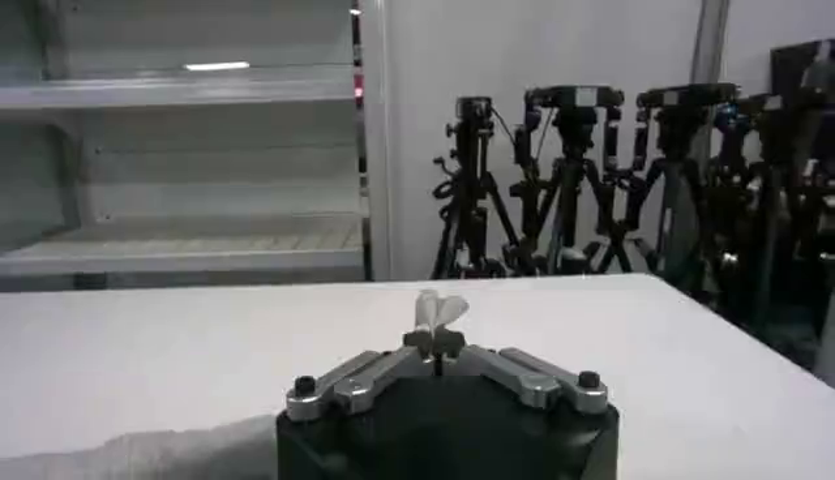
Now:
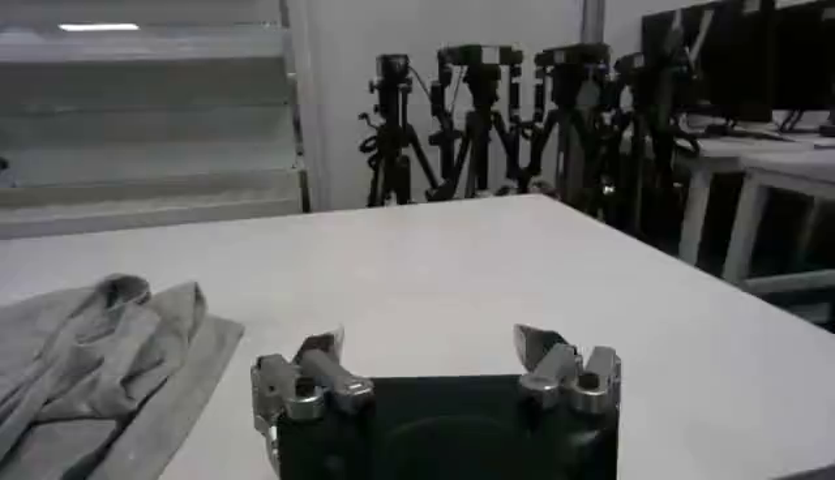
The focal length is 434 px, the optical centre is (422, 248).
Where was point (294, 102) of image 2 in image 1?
[361, 144]
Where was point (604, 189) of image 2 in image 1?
[724, 257]
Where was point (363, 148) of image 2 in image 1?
[436, 193]
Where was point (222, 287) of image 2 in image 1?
[229, 400]
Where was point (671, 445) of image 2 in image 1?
out of view
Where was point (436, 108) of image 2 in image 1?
[520, 156]
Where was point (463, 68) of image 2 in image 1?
[554, 111]
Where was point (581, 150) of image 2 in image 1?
[692, 206]
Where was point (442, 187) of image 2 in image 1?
[522, 242]
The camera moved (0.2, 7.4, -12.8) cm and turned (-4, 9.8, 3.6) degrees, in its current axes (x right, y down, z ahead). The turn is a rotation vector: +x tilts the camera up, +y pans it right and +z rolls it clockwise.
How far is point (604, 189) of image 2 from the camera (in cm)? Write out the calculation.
Match in image 1: (724, 257)
Lens distortion: small
Corrected for the turn = (724, 257) rotated by (4, -9.8, -3.6) degrees = (624, 212)
Shift in y = 212 − 189 = 23 px
Pixels from centre = 212 − 248 = -36 px
Depth = (focal length × move down − pixels from centre × move ahead) / shift = (434 × 7.4 − (-36) × (-12.8)) / 23 = (3211.6 − 460.8) / 23 = 2750.8 / 23 = 119.6 cm
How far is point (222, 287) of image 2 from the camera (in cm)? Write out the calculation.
Match in image 1: (229, 400)
Lens distortion: small
Corrected for the turn = (229, 400) rotated by (4, -9.8, -3.6) degrees = (148, 394)
Shift in y = 394 − 287 = 107 px
Pixels from centre = 394 − 248 = 146 px
Depth = (focal length × move down − pixels from centre × move ahead) / shift = (434 × 7.4 − 146 × (-12.8)) / 107 = (3211.6 − (-1868.8)) / 107 = 5080.4 / 107 = 47.5 cm
